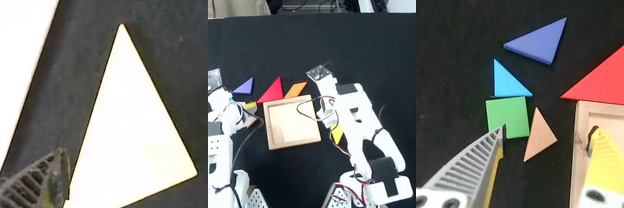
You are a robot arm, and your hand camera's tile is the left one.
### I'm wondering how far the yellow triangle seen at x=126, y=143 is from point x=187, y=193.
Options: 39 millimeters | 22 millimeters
39 millimeters

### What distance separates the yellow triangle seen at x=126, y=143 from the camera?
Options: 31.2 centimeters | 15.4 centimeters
15.4 centimeters

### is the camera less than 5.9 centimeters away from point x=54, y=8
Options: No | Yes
No

